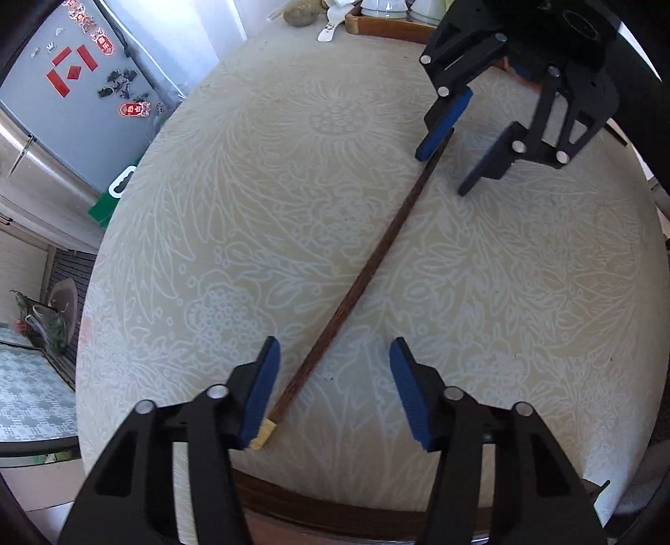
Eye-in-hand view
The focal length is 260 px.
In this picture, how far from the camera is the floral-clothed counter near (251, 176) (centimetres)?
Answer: 14.4 cm
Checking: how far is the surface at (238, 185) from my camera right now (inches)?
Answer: 5.6 in
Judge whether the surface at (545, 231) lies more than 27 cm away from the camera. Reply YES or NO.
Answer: NO
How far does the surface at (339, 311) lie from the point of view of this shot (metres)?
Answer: 0.118 m
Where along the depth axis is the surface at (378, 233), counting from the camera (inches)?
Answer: 4.9 in
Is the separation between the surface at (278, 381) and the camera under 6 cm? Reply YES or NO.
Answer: NO
